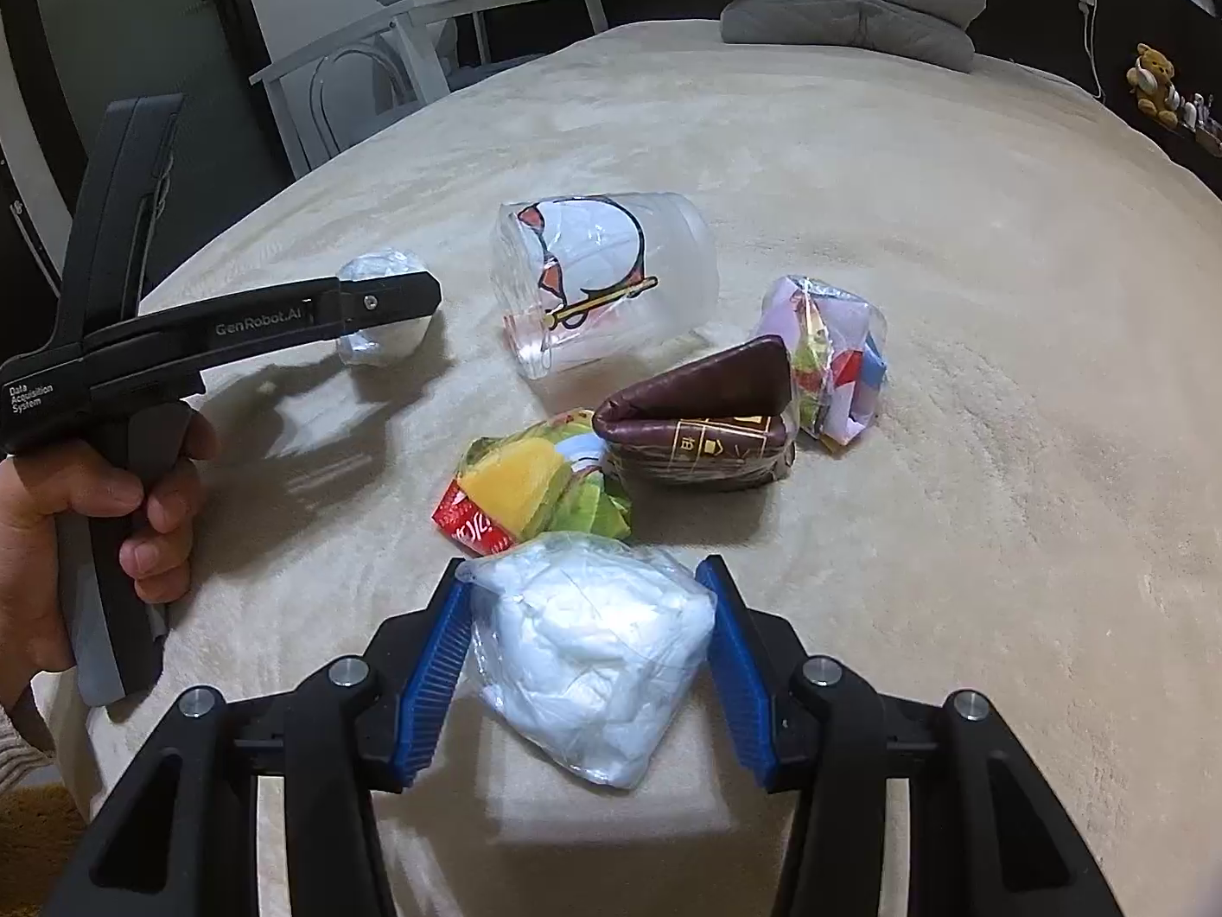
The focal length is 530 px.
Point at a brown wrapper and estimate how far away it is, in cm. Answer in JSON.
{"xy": [715, 423], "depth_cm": 12.7}
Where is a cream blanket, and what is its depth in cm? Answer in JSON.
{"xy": [940, 205], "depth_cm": 25.2}
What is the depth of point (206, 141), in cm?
96.8
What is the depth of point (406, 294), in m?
0.19
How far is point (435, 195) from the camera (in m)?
0.38
